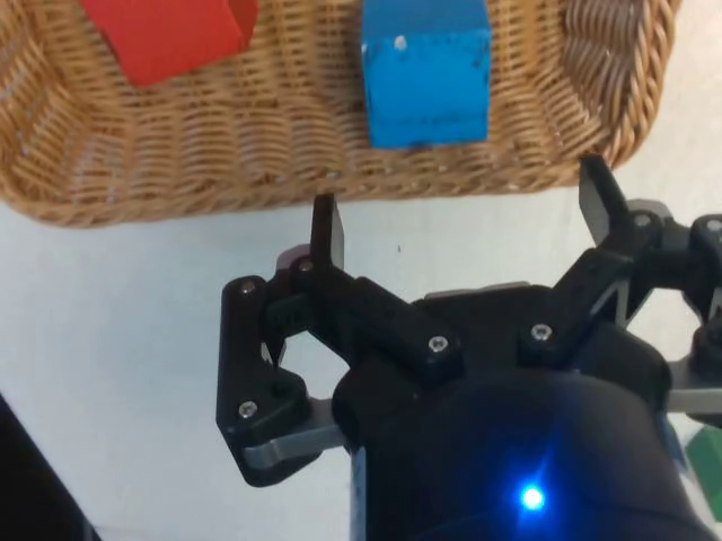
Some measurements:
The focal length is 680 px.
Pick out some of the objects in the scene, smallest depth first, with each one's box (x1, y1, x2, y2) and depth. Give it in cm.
blue cube: [361, 0, 492, 149]; 25.7 cm
red cube: [81, 0, 258, 86]; 25.8 cm
brown wicker basket: [0, 0, 680, 227]; 32.9 cm

